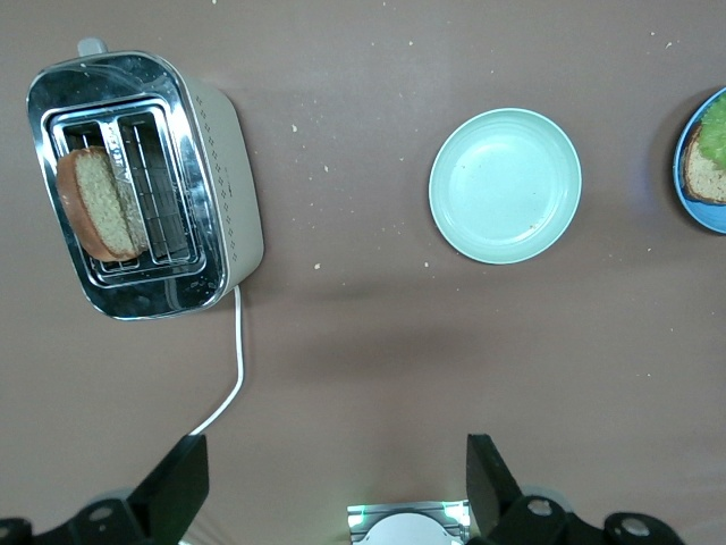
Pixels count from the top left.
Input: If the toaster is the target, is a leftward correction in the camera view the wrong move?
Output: No.
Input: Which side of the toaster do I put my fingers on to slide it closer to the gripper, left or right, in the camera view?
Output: Left.
